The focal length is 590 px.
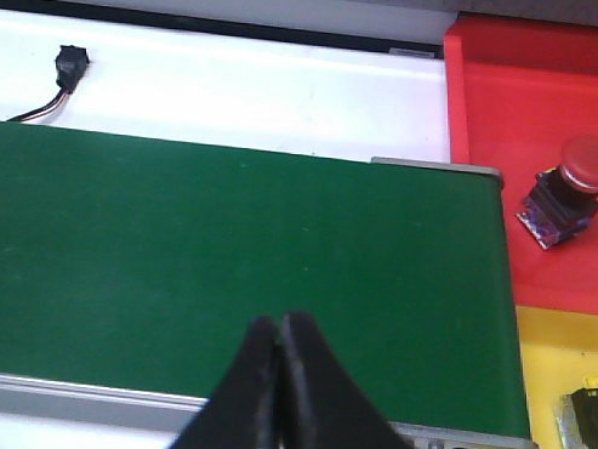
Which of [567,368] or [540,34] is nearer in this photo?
[567,368]

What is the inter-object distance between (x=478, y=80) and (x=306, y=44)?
144 millimetres

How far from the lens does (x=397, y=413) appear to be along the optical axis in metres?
0.273

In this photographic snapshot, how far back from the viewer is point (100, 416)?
0.307 metres

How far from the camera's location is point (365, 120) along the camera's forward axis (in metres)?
0.453

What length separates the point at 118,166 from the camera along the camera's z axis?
0.335 metres

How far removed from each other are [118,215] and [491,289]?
0.199m

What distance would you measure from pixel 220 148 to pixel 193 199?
0.123 feet

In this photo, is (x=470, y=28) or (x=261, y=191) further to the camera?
(x=470, y=28)

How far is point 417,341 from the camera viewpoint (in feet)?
0.956

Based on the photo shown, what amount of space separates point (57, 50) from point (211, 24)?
0.127 meters

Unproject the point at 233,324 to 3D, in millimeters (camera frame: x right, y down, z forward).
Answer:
(-32, 49, 291)

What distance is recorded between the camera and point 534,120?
462 millimetres

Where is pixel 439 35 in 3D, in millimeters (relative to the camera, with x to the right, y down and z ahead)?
(114, -153, 481)

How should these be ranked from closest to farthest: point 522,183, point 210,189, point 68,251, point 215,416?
point 215,416 < point 68,251 < point 210,189 < point 522,183

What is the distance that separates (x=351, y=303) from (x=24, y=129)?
0.215 m

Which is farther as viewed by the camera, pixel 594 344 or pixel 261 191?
pixel 594 344

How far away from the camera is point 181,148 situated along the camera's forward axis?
1.127 feet

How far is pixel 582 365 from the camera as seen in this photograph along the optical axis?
1.178 feet

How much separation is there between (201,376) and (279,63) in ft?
0.946

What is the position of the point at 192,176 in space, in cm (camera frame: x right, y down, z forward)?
(-6.1, -2.7, 33.4)

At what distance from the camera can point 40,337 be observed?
283 mm

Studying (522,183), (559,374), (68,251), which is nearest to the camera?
(68,251)
